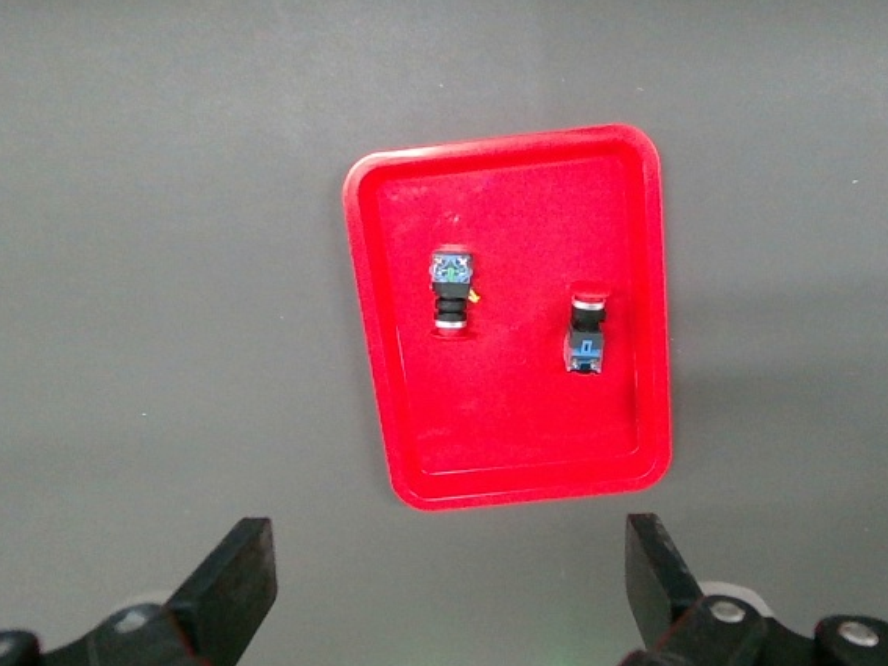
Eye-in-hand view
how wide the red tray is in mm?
264 mm.

